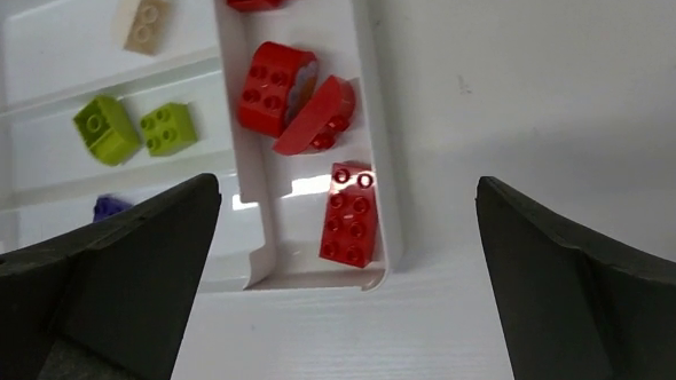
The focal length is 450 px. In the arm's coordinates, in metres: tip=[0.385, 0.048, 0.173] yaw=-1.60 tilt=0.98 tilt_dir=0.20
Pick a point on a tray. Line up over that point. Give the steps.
Tray: pixel (370, 200)
Going straight down, the gripper lands at: (430, 173)
Error right in the picture ≈ -0.035 m
Error up in the picture ≈ -0.017 m
Picture right, in the arm's axes = (cos(yaw), sin(yaw)) = (cos(-1.60), sin(-1.60)) = (-0.029, -1.000)
Picture up, in the arm's axes = (-sin(yaw), cos(yaw)) = (1.000, -0.029)
Move = error right × picture right + error up × picture up = -0.035 × (-0.029, -1.000) + (-0.017) × (1.000, -0.029) = (-0.016, 0.035) m
New position = tip + move = (0.385, 0.048) + (-0.016, 0.035) = (0.369, 0.083) m
Distance to move = √((-0.016)² + 0.035²) = 0.038 m
Already lined up (within 0.02 m)? 0.038 ≥ 0.02, so no
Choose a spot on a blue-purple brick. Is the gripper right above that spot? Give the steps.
Blue-purple brick: pixel (109, 204)
Going straight down, the gripper lands at: (430, 173)
Error right in the picture ≈ -0.258 m
Error up in the picture ≈ -0.029 m
Picture right, in the arm's axes = (cos(yaw), sin(yaw)) = (cos(-1.60), sin(-1.60)) = (-0.029, -1.000)
Picture up, in the arm's axes = (-sin(yaw), cos(yaw)) = (1.000, -0.029)
Move = error right × picture right + error up × picture up = -0.258 × (-0.029, -1.000) + (-0.029) × (1.000, -0.029) = (-0.022, 0.259) m
New position = tip + move = (0.385, 0.048) + (-0.022, 0.259) = (0.363, 0.307) m
Distance to move = √((-0.022)² + 0.259²) = 0.260 m
Lined up (within 0.02 m)? 0.260 ≥ 0.02, so no
